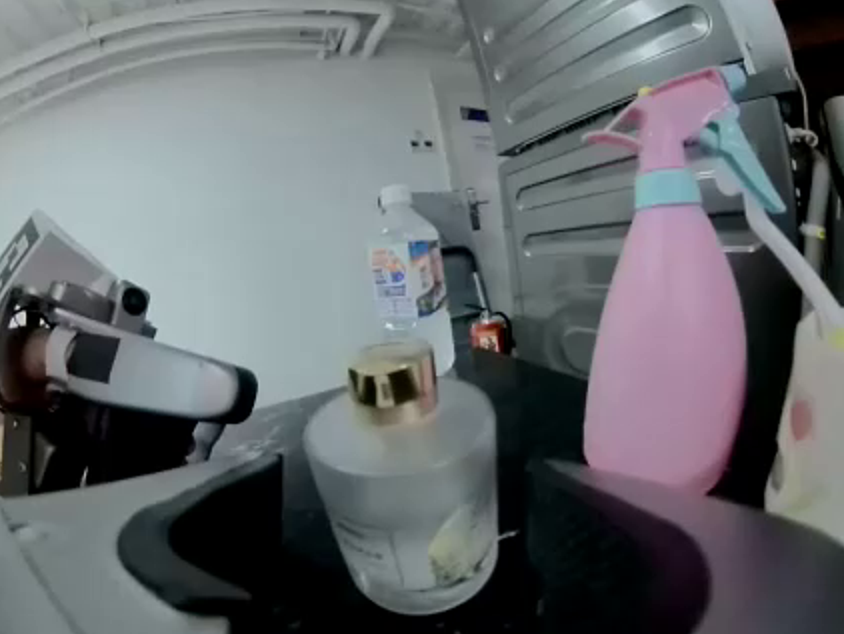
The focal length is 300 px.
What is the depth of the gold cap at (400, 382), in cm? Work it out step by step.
True size ≈ 2.6 cm
Edges: (351, 387), (434, 379)
Apparent size = √((434 − 351)² + (387 − 379)²) = 83 px
Depth = focal length × true size ÷ apparent size = 300 × 2.6 ÷ 83 = 9.4 cm
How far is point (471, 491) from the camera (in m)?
0.087
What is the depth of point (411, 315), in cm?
29.1
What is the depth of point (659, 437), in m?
0.107
